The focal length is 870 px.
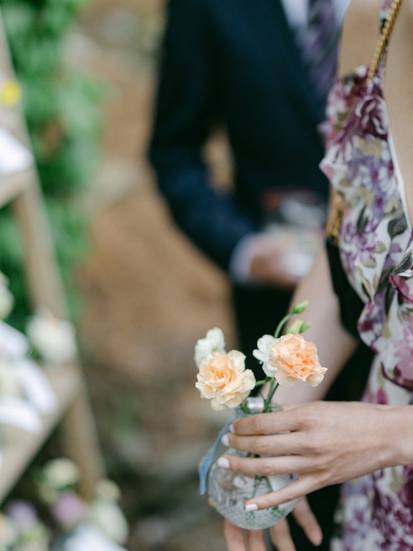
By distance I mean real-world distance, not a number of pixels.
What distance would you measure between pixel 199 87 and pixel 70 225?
2.60 ft

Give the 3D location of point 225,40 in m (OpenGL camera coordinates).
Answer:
(0.04, 0.52, -1.95)

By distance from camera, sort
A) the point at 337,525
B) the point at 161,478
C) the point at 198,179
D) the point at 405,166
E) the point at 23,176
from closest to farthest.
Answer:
the point at 405,166, the point at 337,525, the point at 23,176, the point at 198,179, the point at 161,478

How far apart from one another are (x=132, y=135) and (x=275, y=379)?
3.26m

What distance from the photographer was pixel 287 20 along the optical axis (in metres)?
1.94

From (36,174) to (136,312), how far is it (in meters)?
1.00

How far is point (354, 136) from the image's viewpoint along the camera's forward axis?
126cm

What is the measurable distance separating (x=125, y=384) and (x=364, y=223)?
82.9 inches

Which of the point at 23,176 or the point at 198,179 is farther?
the point at 198,179

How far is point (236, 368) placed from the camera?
1.01 m

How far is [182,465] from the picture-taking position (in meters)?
3.07

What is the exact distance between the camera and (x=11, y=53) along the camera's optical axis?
2.38 metres

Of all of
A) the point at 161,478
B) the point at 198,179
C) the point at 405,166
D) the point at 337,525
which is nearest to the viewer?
the point at 405,166

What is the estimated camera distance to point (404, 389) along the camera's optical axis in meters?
1.22

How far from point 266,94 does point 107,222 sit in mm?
1915

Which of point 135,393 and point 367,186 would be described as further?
point 135,393

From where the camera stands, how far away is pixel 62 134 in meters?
2.61

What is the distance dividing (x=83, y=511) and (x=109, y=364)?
1233 millimetres

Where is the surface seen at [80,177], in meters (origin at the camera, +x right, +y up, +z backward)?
(-0.39, 0.30, -2.66)

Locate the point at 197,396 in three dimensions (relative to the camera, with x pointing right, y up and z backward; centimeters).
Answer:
(-3, -45, -323)

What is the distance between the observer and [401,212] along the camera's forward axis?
114cm

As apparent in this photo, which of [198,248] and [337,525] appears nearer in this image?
[337,525]

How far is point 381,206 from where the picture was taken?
1.18 meters
